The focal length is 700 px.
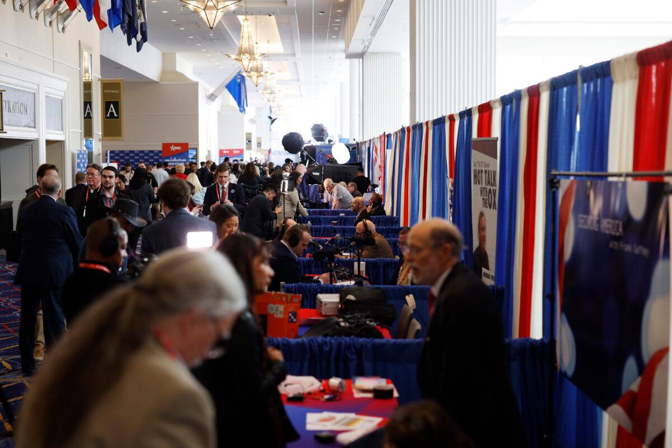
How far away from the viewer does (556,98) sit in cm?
379

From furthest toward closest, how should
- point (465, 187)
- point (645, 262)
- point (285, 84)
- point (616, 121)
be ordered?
1. point (285, 84)
2. point (465, 187)
3. point (616, 121)
4. point (645, 262)

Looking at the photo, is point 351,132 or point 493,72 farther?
point 351,132

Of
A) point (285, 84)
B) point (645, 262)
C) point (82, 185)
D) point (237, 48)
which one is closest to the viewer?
point (645, 262)

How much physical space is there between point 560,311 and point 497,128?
2142mm

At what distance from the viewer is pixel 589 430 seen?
3363mm

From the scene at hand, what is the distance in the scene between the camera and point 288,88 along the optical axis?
47.0 m

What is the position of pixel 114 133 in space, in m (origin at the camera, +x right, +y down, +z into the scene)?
(-4.98, -2.05, 15.84)

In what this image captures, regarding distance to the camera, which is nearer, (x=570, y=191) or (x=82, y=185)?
(x=570, y=191)

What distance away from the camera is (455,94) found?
8727 millimetres

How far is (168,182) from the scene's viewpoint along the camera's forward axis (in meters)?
4.60

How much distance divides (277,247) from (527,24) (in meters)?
15.8

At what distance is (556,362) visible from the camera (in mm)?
3564

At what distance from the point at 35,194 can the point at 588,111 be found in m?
4.99

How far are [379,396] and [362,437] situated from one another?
2.05 ft

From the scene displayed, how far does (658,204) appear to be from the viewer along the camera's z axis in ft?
7.57

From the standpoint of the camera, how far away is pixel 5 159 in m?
11.4

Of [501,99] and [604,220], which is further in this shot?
[501,99]

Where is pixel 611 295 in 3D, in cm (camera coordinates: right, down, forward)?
(103, 27, 263)

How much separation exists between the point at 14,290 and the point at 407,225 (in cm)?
527

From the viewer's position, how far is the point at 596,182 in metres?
2.76

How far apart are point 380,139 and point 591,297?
10.8 metres

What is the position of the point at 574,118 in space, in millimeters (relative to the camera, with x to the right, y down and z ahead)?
(1199, -530, 3537)
